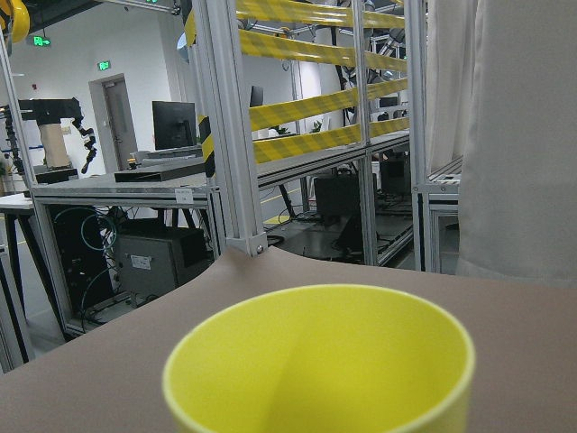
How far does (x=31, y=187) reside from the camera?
6.416 ft

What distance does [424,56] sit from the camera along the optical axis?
0.884 metres

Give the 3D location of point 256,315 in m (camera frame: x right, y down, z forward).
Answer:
(-0.010, 0.031, 0.132)

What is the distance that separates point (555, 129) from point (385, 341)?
0.817 m

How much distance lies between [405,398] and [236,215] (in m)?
0.337

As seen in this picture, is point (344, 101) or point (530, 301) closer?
point (530, 301)

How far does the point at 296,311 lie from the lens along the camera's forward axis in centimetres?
13.8

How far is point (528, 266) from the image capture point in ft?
2.769

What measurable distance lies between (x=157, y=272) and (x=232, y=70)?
161.7 centimetres

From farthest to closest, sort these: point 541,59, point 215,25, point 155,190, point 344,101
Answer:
point 344,101 → point 155,190 → point 541,59 → point 215,25

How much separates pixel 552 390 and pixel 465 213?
2.328ft

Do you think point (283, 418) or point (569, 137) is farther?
point (569, 137)

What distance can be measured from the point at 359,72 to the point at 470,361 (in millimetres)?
2110

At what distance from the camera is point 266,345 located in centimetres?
13.5

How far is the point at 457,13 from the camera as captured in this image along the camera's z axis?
1.076 meters

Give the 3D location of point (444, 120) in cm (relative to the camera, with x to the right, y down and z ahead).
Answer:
(41.4, -26.1, 111.4)

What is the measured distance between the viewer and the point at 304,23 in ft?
5.607

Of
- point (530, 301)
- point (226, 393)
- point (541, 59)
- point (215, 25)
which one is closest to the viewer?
point (226, 393)

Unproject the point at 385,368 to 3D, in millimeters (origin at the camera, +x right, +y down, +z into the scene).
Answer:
(30, 47, 132)

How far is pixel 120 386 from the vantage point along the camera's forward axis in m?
0.271

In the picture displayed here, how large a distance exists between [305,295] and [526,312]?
23.9 cm

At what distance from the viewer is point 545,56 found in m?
0.757
